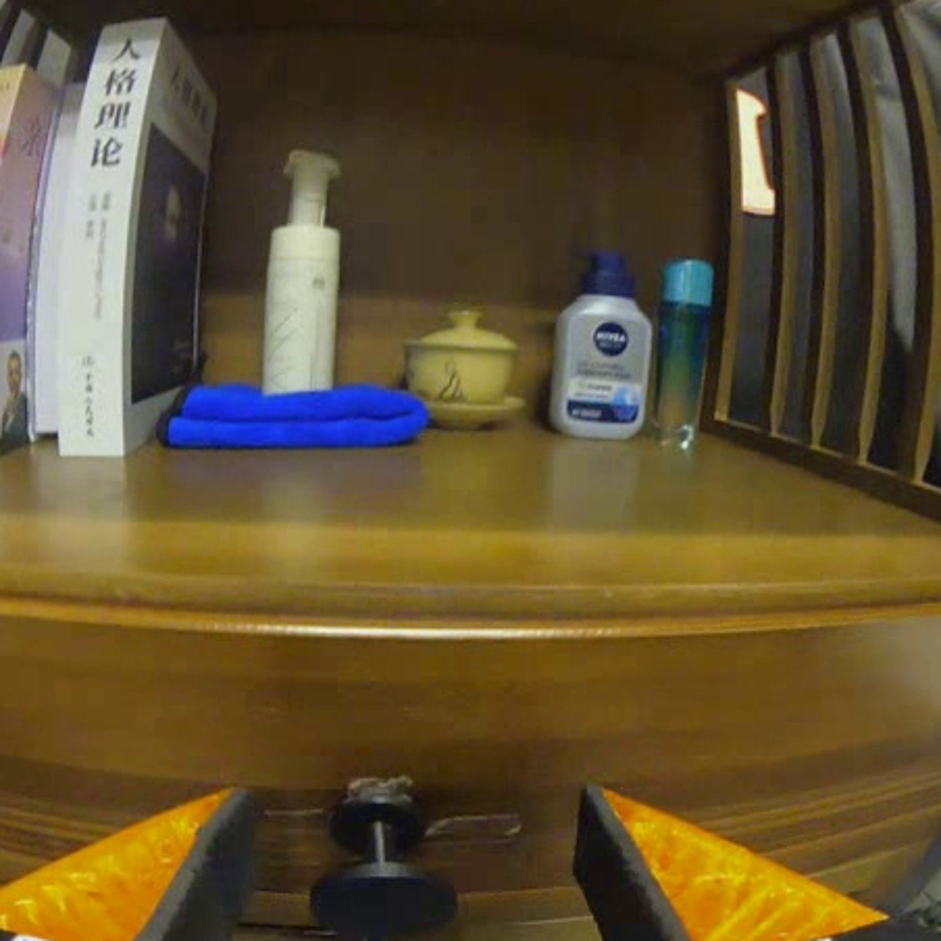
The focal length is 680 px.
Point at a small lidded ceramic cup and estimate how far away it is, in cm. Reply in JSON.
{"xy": [463, 367], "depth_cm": 39.5}
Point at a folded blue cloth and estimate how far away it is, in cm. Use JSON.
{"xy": [296, 417], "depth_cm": 33.3}
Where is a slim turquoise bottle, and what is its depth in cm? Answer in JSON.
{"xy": [683, 346], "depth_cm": 41.4}
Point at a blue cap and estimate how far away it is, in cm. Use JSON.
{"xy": [608, 277], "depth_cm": 39.1}
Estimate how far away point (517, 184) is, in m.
0.448
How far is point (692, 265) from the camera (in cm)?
38.9
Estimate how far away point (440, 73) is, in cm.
41.0
